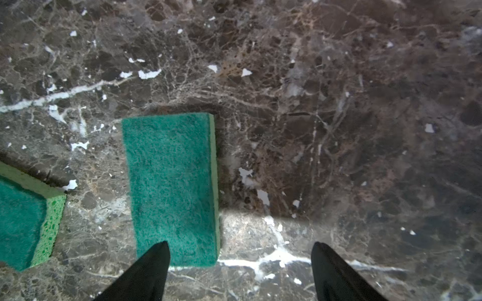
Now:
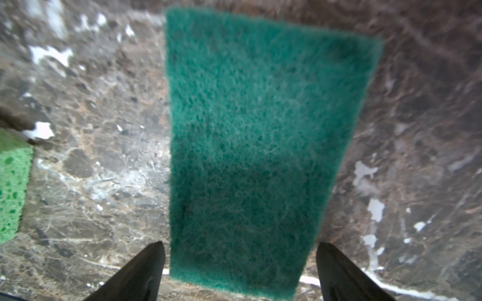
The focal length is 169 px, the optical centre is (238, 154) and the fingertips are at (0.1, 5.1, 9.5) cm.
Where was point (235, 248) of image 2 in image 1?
[170, 231]
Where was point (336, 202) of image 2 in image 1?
[237, 196]
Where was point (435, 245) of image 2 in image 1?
[314, 216]
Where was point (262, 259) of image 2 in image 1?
[186, 236]
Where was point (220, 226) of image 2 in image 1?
[159, 218]
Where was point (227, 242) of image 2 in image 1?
[164, 228]
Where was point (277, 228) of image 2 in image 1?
[188, 212]
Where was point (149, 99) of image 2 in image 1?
[124, 156]
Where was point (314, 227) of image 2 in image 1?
[208, 207]
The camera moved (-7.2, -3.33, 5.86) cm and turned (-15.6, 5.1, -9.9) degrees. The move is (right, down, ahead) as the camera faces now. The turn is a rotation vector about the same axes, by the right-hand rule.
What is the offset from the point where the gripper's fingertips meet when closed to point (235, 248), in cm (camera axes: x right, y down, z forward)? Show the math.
Same point in image 1: (170, 231)
Lens distortion: small
Corrected for the turn = (170, 231) rotated by (15.6, -5.1, 9.9) degrees = (149, 169)
Disparity in x = 149 − 235 = -86 px
Pixels from centre = 149 − 238 = -89 px
Depth = (focal length × move right − pixels from centre × move ahead) ÷ disparity = (169 × (-7.2) − (-89) × 5.86) ÷ (-86) = (-1216.8 − (-521.54)) ÷ (-86) = -695.26 ÷ (-86) = 8.1 cm
Right of the camera ≈ -0.1 cm
Down from the camera ≈ 4.2 cm
Offset = (right, down, depth) − fingertips = (-0.1, 4.2, 8.1) − (0.1, 5.1, 9.5) = (-0.2, -0.9, -1.4) cm
Would the fingertips close on that exact spot? maybe
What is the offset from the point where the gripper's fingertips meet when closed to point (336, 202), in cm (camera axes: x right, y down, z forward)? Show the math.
Same point in image 1: (237, 196)
Lens distortion: small
Corrected for the turn = (237, 196) rotated by (15.6, -5.1, 9.9) degrees = (219, 147)
Disparity in x = 219 − 336 = -117 px
Pixels from centre = 219 − 238 = -19 px
Depth = (focal length × move right − pixels from centre × move ahead) ÷ disparity = (169 × (-7.2) − (-19) × 5.86) ÷ (-117) = (-1216.8 − (-111.34)) ÷ (-117) = -1105.46 ÷ (-117) = 9.4 cm
Right of the camera ≈ 5.4 cm
Down from the camera ≈ 2.5 cm
Offset = (right, down, depth) − fingertips = (5.4, 2.5, 9.4) − (0.1, 5.1, 9.5) = (5.3, -2.6, -0.1) cm
Would the fingertips close on that exact spot? no
